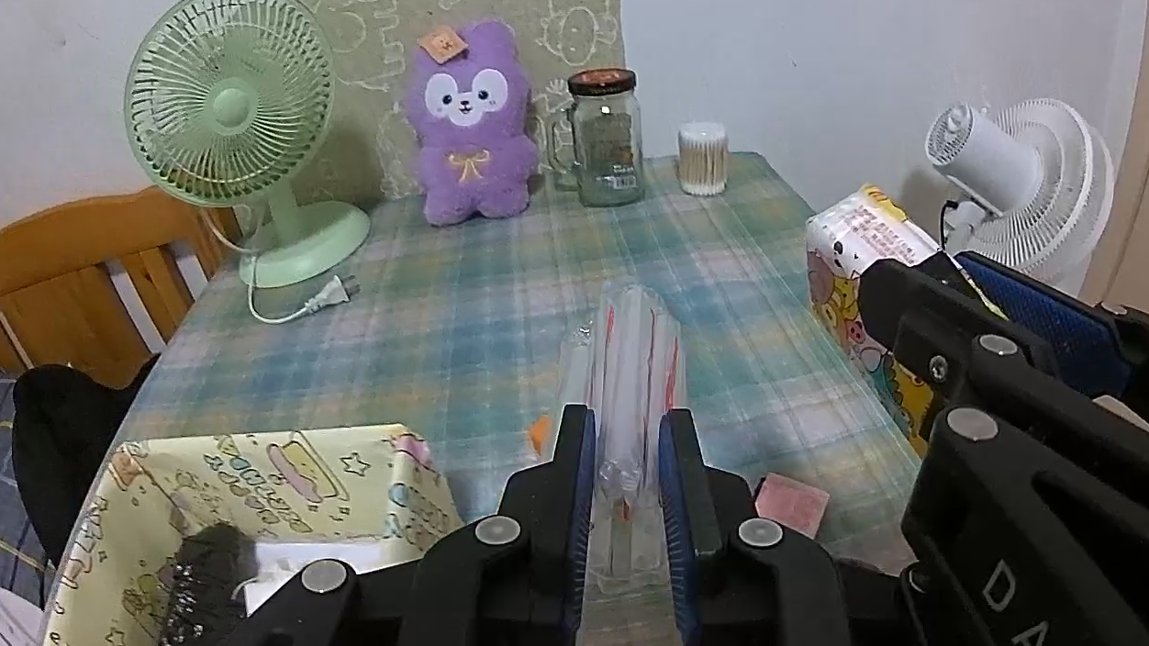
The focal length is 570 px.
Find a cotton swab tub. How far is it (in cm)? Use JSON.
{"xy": [700, 157], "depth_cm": 60.2}
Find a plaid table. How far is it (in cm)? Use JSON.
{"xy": [476, 296], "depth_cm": 48.9}
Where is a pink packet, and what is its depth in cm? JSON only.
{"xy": [787, 502], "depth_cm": 28.6}
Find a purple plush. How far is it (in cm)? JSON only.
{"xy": [471, 136], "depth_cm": 56.6}
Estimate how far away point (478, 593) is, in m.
0.065
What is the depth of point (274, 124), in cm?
43.1
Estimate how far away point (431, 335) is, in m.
0.447
